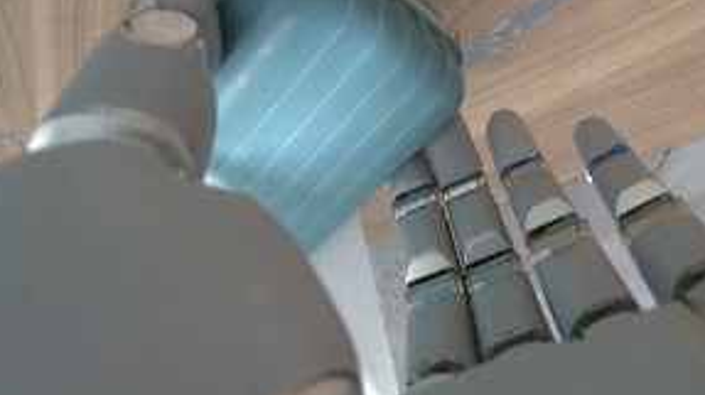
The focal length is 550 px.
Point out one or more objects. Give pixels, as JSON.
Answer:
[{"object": "blue case", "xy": [313, 74]}]

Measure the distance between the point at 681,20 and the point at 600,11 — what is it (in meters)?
0.05

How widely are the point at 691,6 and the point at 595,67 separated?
81 millimetres

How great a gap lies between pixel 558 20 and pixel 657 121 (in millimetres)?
186

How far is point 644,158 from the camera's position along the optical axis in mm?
527

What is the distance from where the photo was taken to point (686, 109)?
420 millimetres

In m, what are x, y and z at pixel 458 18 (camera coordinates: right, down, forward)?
(0.069, -0.104, 0.341)

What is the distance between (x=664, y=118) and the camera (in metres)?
0.44

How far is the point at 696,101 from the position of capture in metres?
0.41

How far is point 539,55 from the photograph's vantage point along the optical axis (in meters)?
0.37

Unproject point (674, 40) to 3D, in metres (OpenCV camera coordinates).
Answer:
(0.214, -0.096, 0.335)

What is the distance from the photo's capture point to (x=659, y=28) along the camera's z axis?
32.4 cm

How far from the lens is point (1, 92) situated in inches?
20.42

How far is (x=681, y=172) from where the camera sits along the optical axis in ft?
1.59
